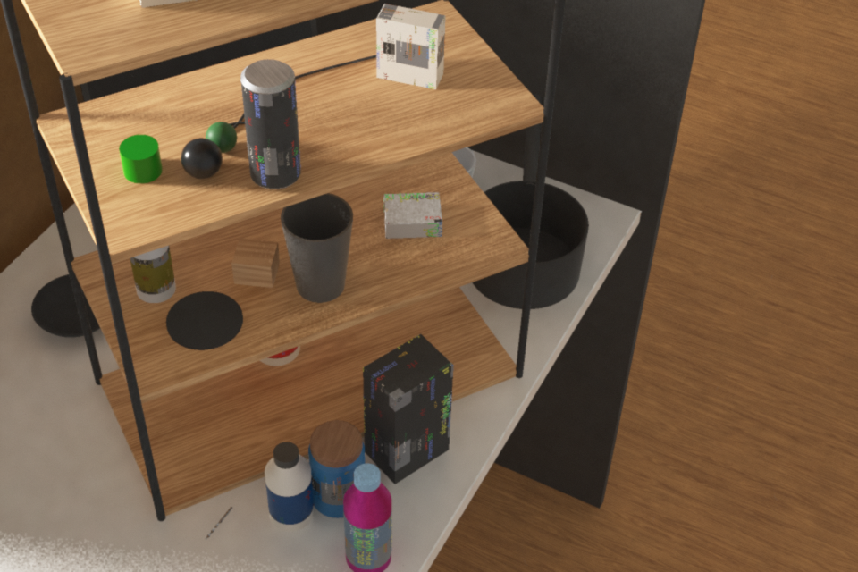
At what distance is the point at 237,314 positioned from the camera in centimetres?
158.0

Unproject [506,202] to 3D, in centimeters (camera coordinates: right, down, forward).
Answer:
(11.4, -12.3, 198.5)

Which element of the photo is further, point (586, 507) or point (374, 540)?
point (586, 507)

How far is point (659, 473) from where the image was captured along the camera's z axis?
9.273ft

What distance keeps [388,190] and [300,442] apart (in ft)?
1.12

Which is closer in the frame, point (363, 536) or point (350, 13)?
point (363, 536)

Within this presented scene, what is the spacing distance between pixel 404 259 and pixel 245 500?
0.36m

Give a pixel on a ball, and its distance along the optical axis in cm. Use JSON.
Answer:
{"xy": [201, 158], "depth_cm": 138.4}

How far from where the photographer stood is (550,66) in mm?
1452

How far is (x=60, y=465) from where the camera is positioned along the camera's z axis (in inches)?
67.63

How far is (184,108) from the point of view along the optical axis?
1494 mm

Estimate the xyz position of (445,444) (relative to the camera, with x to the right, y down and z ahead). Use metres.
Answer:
(0.021, 0.203, 1.732)

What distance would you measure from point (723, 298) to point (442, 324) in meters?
1.46

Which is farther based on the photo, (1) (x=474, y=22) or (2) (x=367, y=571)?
(1) (x=474, y=22)

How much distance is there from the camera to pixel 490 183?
2.10 meters

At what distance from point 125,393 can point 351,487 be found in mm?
409

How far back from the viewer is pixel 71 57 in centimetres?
119.0

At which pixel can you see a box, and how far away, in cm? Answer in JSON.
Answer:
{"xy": [410, 46], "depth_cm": 149.2}

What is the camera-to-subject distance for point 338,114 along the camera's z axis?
4.895 feet
